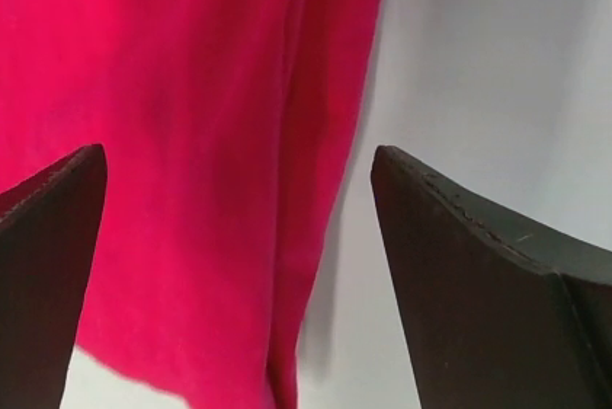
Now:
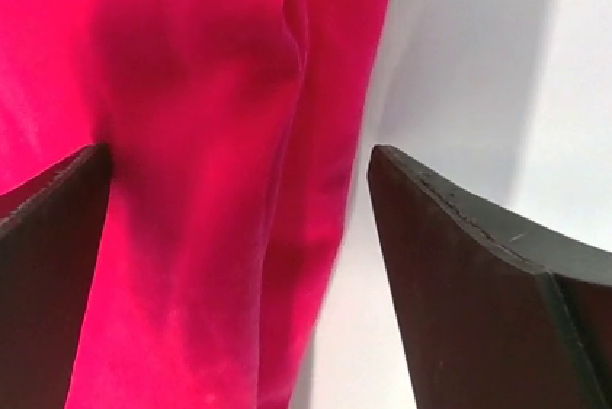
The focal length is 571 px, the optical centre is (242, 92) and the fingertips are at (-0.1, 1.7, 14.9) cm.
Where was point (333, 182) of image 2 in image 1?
[355, 42]
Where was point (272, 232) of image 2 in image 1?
[290, 86]
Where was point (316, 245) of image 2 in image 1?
[337, 110]
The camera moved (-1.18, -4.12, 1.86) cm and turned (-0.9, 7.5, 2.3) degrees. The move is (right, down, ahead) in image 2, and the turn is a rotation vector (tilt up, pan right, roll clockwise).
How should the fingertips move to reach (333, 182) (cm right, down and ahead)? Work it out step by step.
Same point in image 1: (355, 42)
Lens distortion: small
Without the rotation = (355, 42) rotated by (0.9, -7.5, -2.3) degrees = (277, 31)
Parallax in y = 31 - 182 = -151 px
Pixels from centre = 31 - 92 = -61 px
Depth = (focal length × move down - pixels from centre × move ahead) / parallax = (571 × (-4.12) - (-61) × 1.86) / (-151) = (-2352.52 - (-113.46)) / (-151) = -2239.06 / (-151) = 14.8 cm
Right of the camera = (x - centre x) × depth / focal length = (333 - 242) × 14.8 / 571 = 2.4 cm
Down from the camera = (y - centre y) × depth / focal length = (182 - 92) × 14.8 / 571 = 2.3 cm
Offset = (right, down, depth) - fingertips = (2.4, 2.3, 14.8) - (-0.1, 1.7, 14.9) = (2.5, 0.6, -0.1) cm
If I closed now, would that point be between the fingertips? maybe
